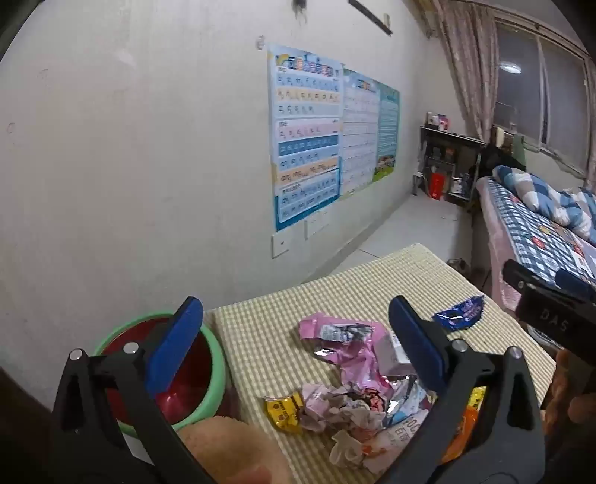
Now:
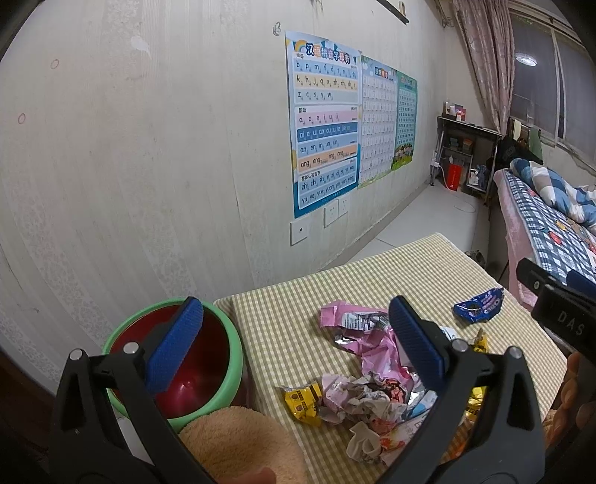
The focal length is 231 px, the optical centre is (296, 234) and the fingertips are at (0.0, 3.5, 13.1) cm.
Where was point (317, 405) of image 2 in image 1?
[299, 414]
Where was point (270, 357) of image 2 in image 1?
[253, 369]
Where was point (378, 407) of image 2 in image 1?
[357, 416]
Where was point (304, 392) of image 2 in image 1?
[285, 402]
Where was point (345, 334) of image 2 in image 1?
[325, 345]
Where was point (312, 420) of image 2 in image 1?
[294, 428]
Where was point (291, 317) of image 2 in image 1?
[271, 330]
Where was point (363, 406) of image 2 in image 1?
[342, 415]
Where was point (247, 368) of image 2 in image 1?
[230, 379]
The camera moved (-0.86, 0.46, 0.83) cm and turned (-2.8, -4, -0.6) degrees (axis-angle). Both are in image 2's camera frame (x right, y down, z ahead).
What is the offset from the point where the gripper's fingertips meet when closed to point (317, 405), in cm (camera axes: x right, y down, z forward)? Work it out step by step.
In image 1: (299, 414)
Lens distortion: too large to triangulate
Depth by eye: about 21.6 cm
Right of the camera: about 2.5 cm
Down from the camera: about 20.3 cm
Offset = (right, down, depth) - fingertips = (2.5, 20.3, 21.6) - (0.0, 3.5, 13.1) = (2.5, 16.8, 8.5) cm
Between the fingers? no
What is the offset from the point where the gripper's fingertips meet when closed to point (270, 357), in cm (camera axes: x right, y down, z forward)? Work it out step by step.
In image 1: (253, 369)
Lens distortion: too large to triangulate
Depth by eye: about 30.1 cm
Right of the camera: about -3.8 cm
Down from the camera: about 18.1 cm
Offset = (right, down, depth) - fingertips = (-3.8, 18.1, 30.1) - (0.0, 3.5, 13.1) = (-3.8, 14.6, 17.0) cm
Between the fingers? no
